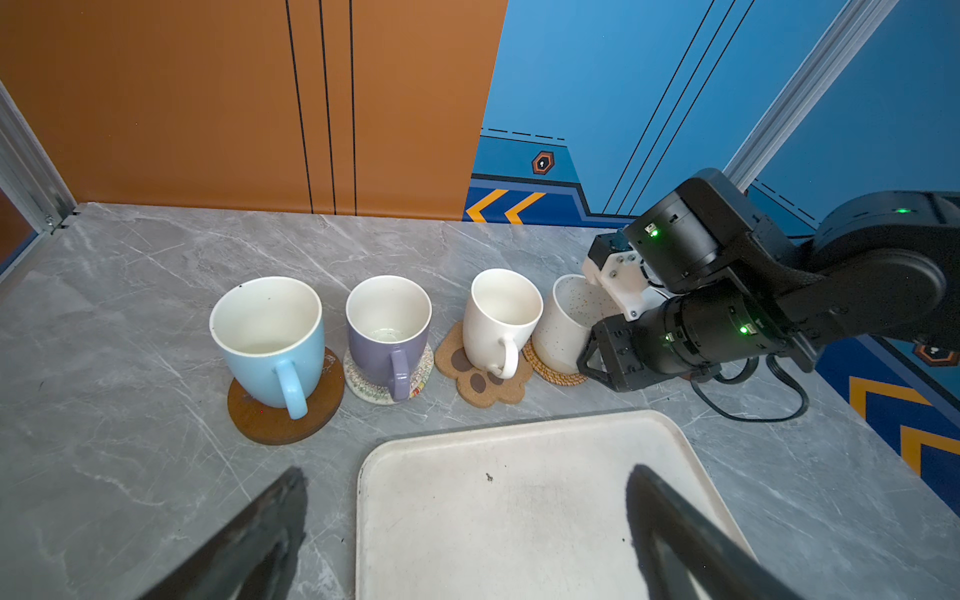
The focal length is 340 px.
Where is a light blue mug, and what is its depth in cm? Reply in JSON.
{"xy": [270, 338], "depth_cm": 34.1}
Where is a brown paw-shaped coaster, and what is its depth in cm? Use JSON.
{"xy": [483, 386], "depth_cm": 40.9}
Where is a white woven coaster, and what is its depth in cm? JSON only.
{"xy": [364, 384], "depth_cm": 38.0}
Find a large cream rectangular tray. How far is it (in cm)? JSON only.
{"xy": [519, 524], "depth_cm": 32.0}
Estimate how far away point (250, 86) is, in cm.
45.5
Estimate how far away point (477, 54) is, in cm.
48.6
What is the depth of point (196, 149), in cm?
49.0
